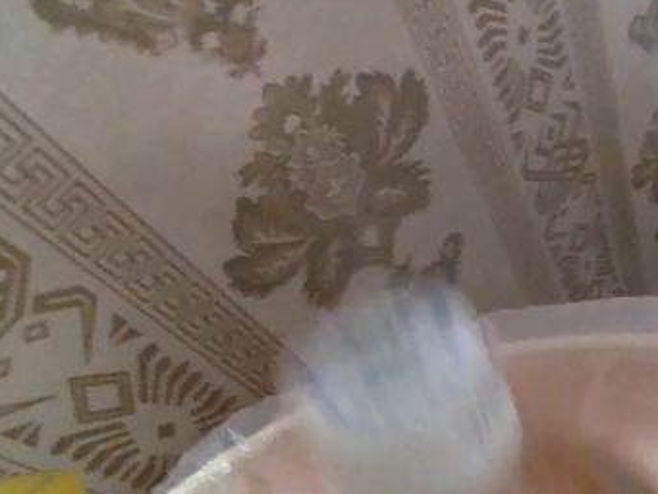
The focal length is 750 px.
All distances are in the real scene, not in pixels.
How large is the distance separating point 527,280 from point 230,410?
13.0 cm

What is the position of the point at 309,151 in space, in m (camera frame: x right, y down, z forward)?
(-0.004, -0.022, 0.174)

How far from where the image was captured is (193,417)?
191 millimetres

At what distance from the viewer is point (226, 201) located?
0.165m

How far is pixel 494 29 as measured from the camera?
0.197m

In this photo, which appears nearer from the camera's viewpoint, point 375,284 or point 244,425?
point 244,425

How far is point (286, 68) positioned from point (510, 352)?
0.074 metres

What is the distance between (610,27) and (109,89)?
16.9 cm

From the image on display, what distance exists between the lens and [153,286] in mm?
163

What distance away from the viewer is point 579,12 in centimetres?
21.9

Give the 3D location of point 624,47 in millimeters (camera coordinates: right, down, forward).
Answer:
(102, -69, 247)

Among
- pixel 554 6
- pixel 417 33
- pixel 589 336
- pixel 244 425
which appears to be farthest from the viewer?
pixel 554 6

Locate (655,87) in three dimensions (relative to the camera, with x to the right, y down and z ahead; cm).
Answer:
(12.5, -6.1, 27.5)

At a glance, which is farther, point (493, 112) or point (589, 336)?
point (493, 112)

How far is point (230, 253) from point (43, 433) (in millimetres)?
53

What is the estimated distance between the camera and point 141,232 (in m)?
0.155

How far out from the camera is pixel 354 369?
0.149m

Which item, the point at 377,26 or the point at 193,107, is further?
the point at 377,26

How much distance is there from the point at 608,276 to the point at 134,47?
0.256 m

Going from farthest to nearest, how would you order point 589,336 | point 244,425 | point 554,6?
point 554,6 > point 244,425 > point 589,336

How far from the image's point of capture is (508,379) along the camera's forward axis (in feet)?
0.459

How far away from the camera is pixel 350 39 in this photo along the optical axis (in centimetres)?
16.6

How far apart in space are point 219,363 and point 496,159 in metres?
0.103
